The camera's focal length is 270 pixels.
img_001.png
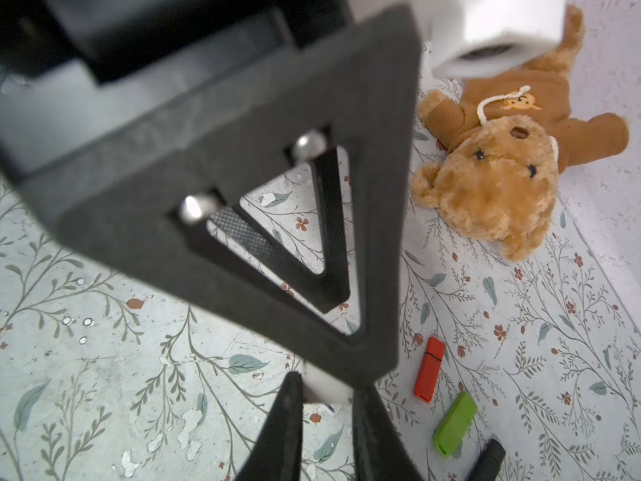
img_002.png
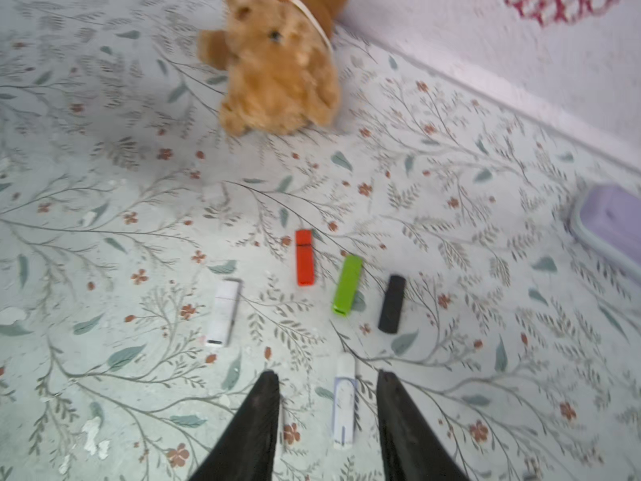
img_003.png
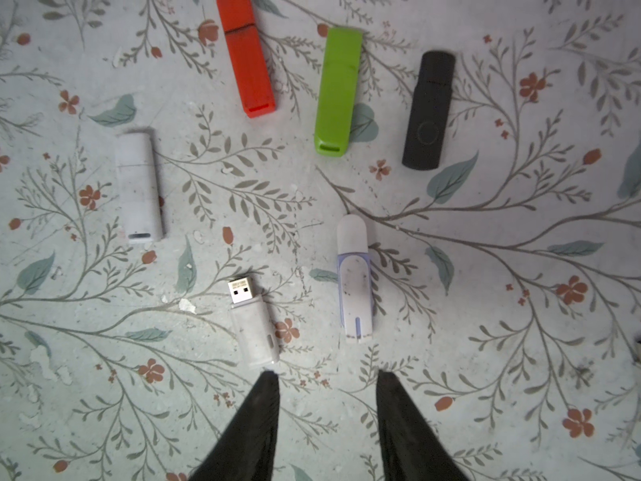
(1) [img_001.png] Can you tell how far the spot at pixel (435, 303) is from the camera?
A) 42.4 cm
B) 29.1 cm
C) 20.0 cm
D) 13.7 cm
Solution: B
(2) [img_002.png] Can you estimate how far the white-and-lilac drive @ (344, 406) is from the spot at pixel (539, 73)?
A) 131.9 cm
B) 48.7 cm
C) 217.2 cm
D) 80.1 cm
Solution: B
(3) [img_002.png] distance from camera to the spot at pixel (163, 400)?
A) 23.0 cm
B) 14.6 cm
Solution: A
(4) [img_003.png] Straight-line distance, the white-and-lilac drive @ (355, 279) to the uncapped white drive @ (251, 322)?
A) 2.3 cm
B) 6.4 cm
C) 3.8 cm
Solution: B
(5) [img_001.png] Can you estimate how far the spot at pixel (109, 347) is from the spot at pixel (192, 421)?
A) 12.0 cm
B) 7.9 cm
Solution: B
